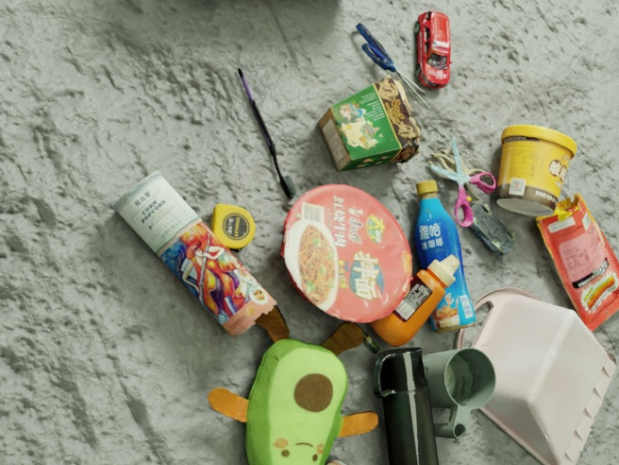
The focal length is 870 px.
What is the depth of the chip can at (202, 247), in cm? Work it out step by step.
Edge pixels: (133, 187), (256, 322)
True size parallel to the image plane ≈ 22.1 cm
Apparent size = √((256 - 133)² + (322 - 187)²) = 183 px
Distance = focal length · true size / apparent size = 870 · 22.1 / 183 = 105.1 cm
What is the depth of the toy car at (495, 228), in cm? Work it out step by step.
Edge pixels: (472, 204), (511, 250)
True size parallel to the image plane ≈ 9.3 cm
Apparent size = √((511 - 472)² + (250 - 204)²) = 60 px
Distance = focal length · true size / apparent size = 870 · 9.3 / 60 = 134.9 cm
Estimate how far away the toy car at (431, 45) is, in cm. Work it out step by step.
Edge pixels: (433, 11), (433, 89)
True size parallel to the image plane ≈ 11.9 cm
Apparent size = 89 - 11 = 78 px
Distance = focal length · true size / apparent size = 870 · 11.9 / 78 = 132.7 cm
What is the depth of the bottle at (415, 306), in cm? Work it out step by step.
Edge pixels: (458, 258), (383, 340)
True size parallel to the image plane ≈ 15.3 cm
Apparent size = √((458 - 383)² + (340 - 258)²) = 111 px
Distance = focal length · true size / apparent size = 870 · 15.3 / 111 = 119.9 cm
